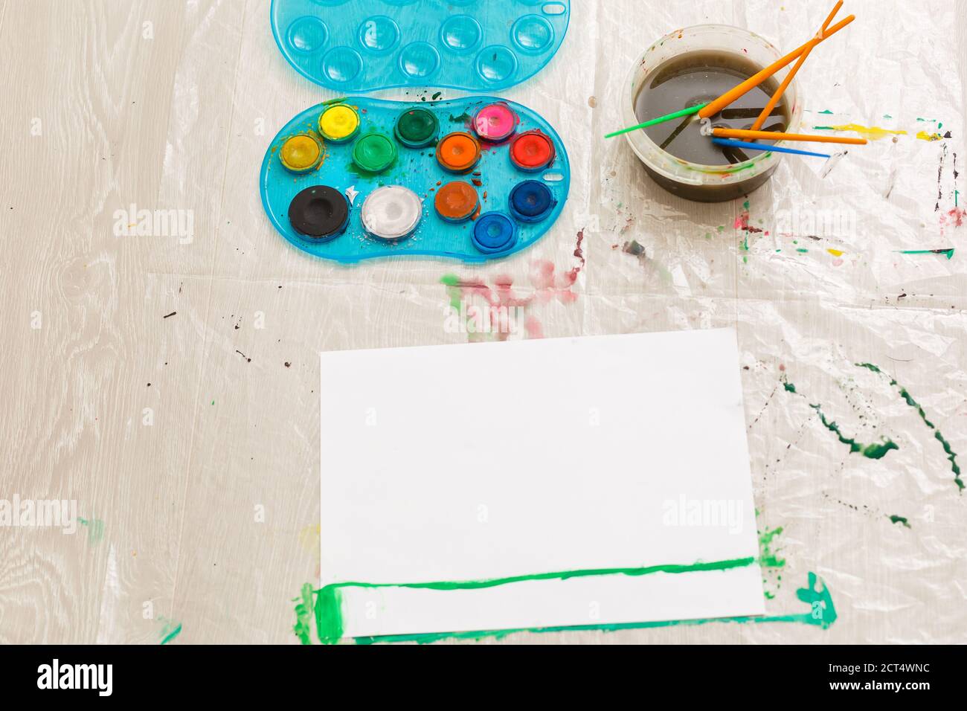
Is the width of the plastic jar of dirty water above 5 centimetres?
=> yes
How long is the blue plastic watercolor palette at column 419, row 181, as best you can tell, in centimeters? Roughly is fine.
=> The overall length of the blue plastic watercolor palette at column 419, row 181 works out to 23 centimetres.
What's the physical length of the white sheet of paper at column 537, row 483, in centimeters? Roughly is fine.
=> The length of the white sheet of paper at column 537, row 483 is about 30 centimetres.
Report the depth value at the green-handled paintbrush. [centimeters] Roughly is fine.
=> The camera's distance to the green-handled paintbrush comes out to 90 centimetres.
